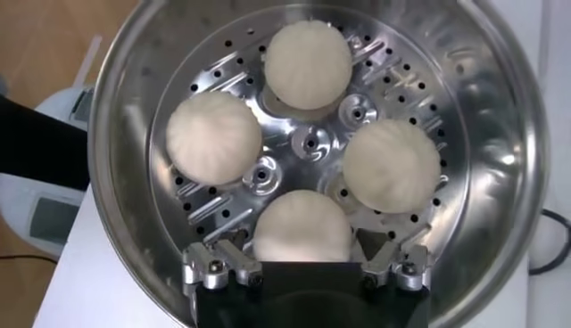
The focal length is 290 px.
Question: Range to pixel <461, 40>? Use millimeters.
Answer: Approx. 228 millimeters.

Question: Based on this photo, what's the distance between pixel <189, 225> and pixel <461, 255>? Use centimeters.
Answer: Approx. 20.9 centimeters.

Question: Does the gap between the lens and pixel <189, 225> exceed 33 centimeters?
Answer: No.

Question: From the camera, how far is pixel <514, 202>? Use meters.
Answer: Approx. 0.183 meters.

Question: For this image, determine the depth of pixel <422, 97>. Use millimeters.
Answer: Approx. 270 millimeters.

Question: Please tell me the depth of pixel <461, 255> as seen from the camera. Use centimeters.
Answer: Approx. 20.1 centimeters.

